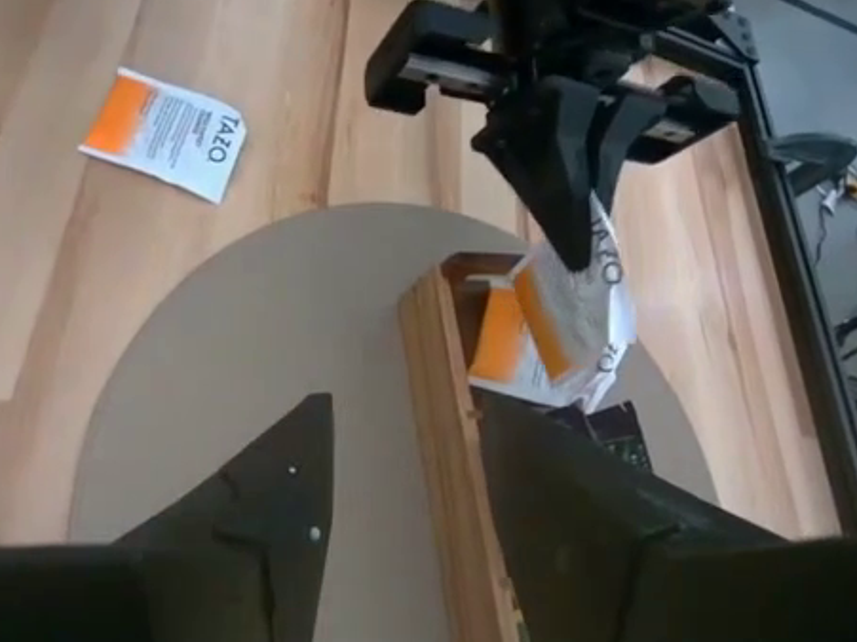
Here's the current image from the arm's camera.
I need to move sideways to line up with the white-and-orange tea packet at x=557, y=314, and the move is 8.1 cm right.
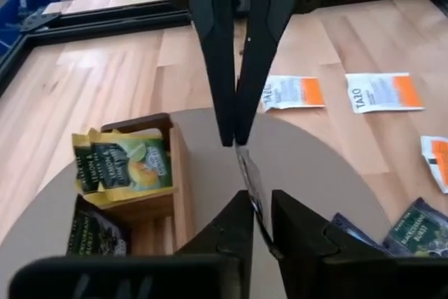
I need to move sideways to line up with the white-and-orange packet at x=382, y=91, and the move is 17.4 cm right.
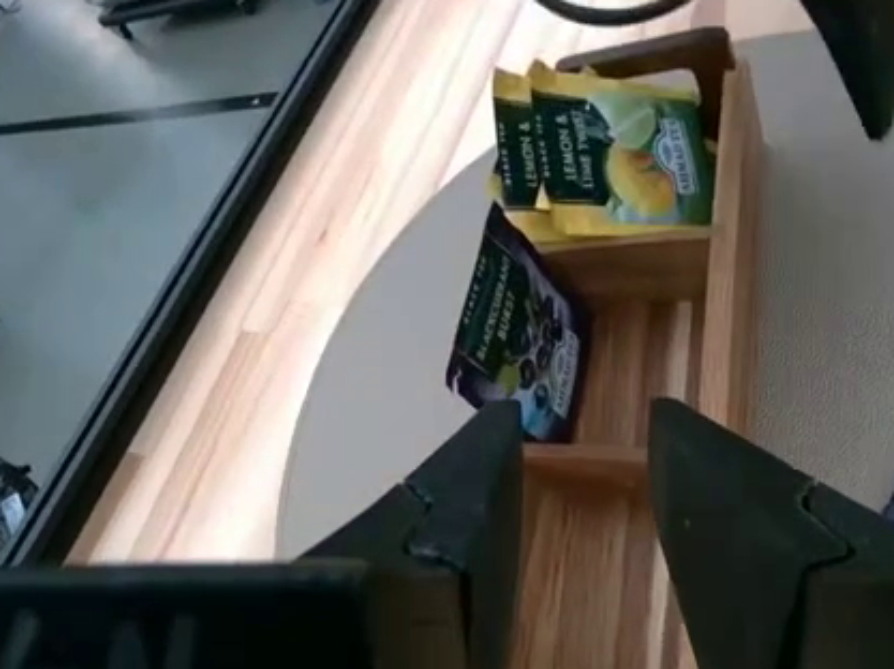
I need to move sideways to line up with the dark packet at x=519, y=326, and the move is 1.2 cm left.
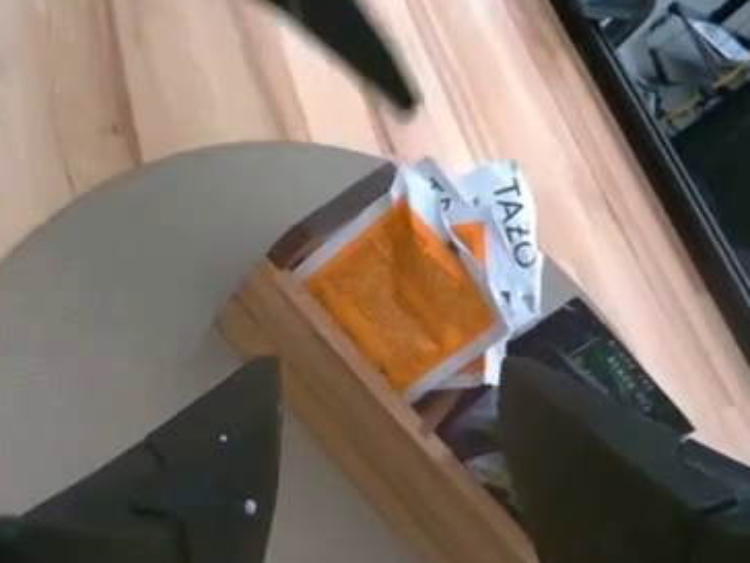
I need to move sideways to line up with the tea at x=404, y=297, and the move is 1.3 cm right.
